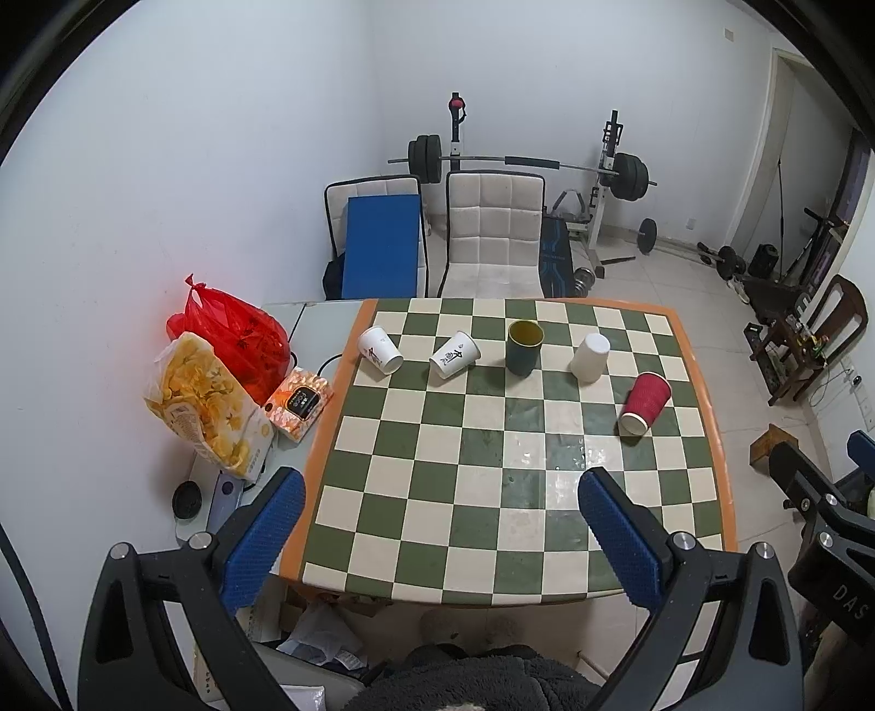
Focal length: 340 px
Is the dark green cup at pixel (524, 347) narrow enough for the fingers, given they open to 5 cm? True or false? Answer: false
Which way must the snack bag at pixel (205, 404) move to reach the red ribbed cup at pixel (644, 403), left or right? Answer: right
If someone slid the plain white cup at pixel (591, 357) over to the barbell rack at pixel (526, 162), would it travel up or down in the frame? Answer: up
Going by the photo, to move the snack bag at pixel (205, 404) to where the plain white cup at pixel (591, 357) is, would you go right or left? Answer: right
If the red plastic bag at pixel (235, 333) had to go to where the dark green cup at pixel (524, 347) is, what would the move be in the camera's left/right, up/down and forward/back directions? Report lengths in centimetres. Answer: 59.8 to the right, 3.4 down, 1.4 forward
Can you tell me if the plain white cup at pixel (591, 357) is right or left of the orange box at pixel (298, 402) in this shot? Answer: right
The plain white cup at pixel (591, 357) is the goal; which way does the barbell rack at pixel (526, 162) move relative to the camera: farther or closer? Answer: closer
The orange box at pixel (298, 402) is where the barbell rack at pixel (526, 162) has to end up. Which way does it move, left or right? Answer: left
